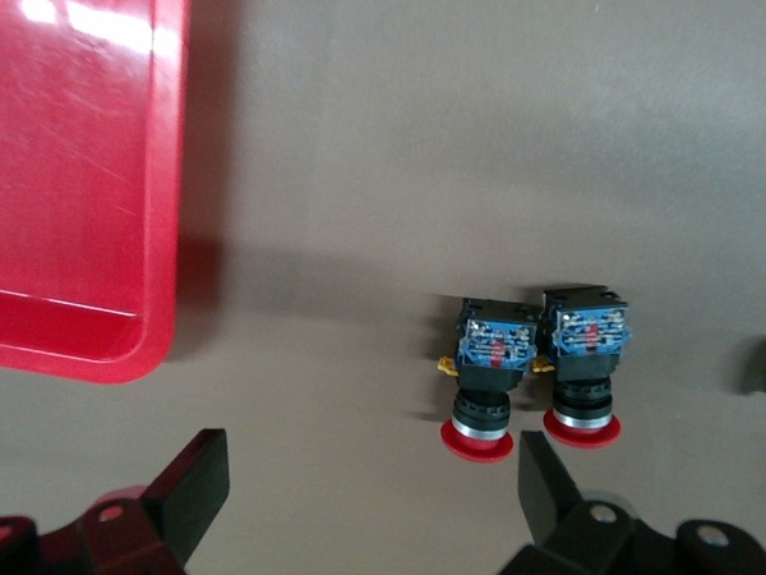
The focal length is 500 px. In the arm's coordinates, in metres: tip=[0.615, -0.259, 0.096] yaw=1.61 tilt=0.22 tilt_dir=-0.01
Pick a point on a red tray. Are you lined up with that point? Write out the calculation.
Red tray: at (87, 35)
Spot straight below the gripper: (387, 332)
Error right in the picture ≈ -0.127 m
Error up in the picture ≈ 0.146 m
Picture right, in the arm's axes = (cos(yaw), sin(yaw)) = (cos(1.61), sin(1.61)) = (-0.039, 0.999)
Picture up, in the arm's axes = (-sin(yaw), cos(yaw)) = (-0.999, -0.039)
Move = error right · picture right + error up · picture up = -0.127 · (-0.039, 0.999) + 0.146 · (-0.999, -0.039) = (-0.141, -0.133) m
New position = tip + move = (0.615, -0.259) + (-0.141, -0.133) = (0.474, -0.392) m
Length of the move = √((-0.141)² + (-0.133)²) = 0.194 m
Lined up (within 0.02 m)? 0.194 ≥ 0.02, so no
